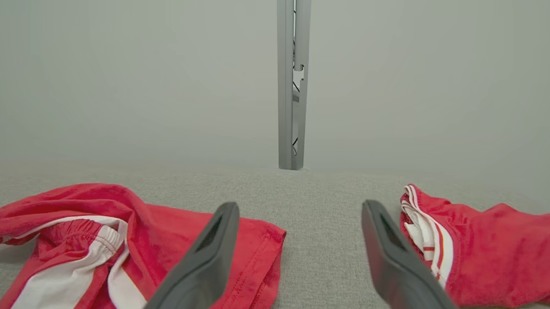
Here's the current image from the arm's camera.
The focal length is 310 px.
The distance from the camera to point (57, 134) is 35.1 inches.
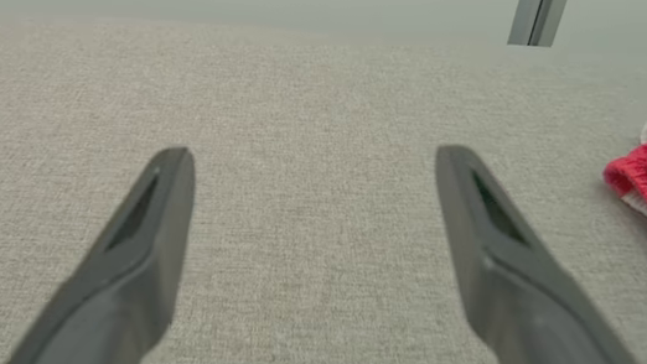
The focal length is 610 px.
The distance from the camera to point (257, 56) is 17.4 inches.
